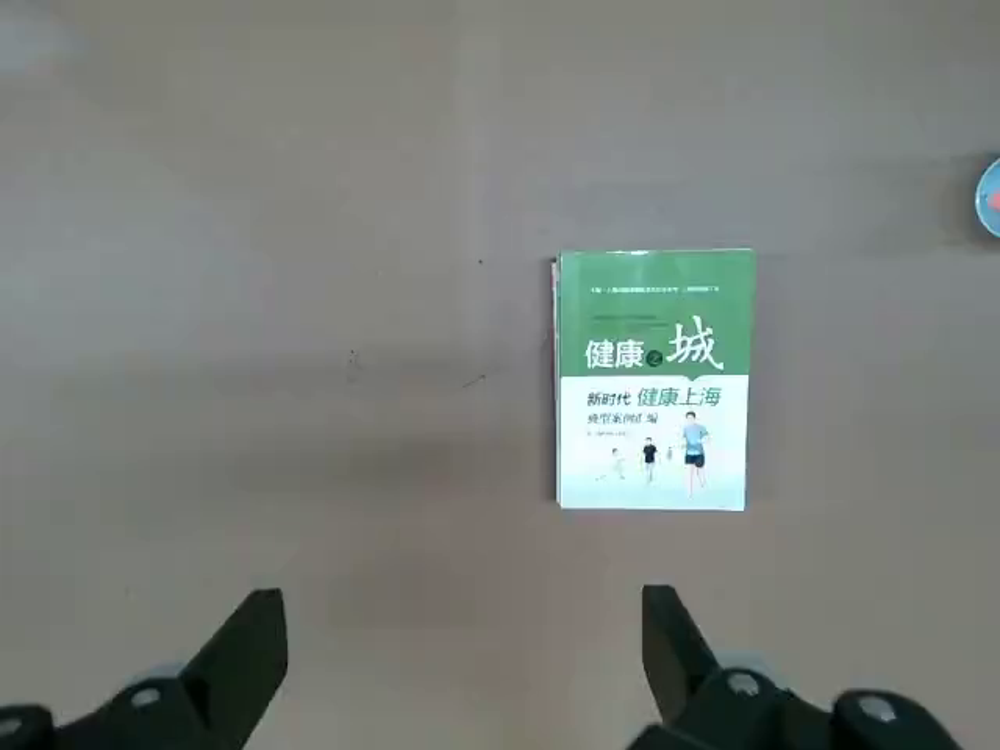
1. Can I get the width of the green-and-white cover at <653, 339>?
17.3 centimeters
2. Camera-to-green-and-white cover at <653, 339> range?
55.0 centimeters
